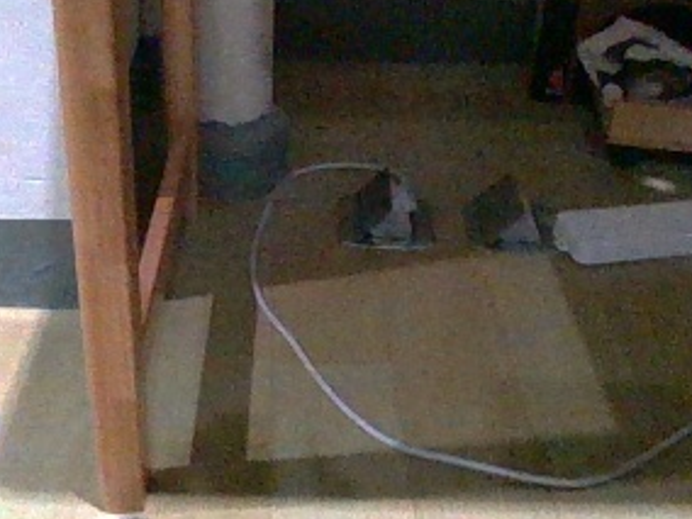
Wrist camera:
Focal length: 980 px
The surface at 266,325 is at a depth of 965 mm.
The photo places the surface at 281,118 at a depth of 1135 mm.
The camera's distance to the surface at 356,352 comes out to 940 mm.
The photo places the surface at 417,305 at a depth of 1000 mm.
